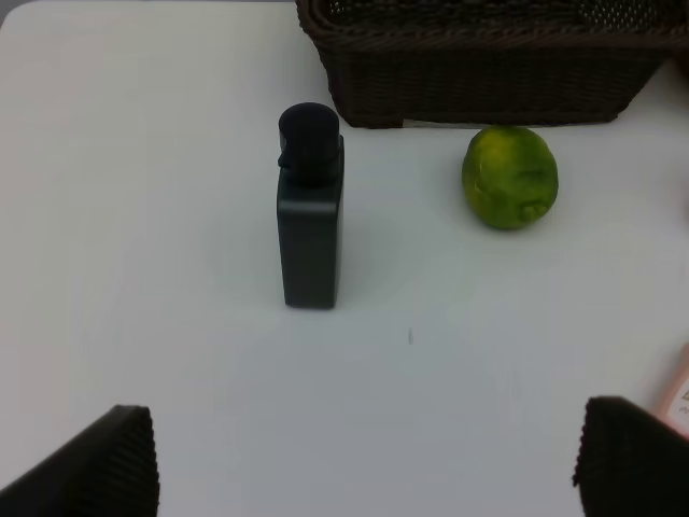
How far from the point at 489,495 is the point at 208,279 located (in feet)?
0.733

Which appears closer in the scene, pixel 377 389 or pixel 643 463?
pixel 643 463

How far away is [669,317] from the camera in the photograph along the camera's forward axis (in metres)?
0.442

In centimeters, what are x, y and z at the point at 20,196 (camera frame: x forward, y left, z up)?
(48.4, 23.6, 4.2)

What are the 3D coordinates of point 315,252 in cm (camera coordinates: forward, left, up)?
(37.7, 1.6, 0.1)

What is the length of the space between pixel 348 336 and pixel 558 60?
0.250m

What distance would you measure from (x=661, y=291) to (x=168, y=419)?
1.102ft

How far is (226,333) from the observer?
421 millimetres

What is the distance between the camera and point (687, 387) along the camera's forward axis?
1.288 ft

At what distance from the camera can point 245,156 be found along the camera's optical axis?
1.704ft

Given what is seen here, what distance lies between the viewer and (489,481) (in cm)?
36.8

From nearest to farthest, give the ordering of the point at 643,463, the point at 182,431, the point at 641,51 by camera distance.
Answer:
the point at 643,463 → the point at 182,431 → the point at 641,51

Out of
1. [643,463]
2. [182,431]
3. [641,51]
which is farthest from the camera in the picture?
[641,51]

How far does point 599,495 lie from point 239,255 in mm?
374

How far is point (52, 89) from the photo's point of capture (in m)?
0.558

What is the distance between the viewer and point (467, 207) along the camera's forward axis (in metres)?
0.497

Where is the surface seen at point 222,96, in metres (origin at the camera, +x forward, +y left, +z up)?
(0.562, 0.103, 0.135)

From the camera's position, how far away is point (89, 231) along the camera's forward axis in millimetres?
467

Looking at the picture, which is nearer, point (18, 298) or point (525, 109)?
point (18, 298)

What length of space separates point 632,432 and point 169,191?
44.0cm

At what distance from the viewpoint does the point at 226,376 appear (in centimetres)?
40.3

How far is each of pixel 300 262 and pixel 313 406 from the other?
8.7 cm
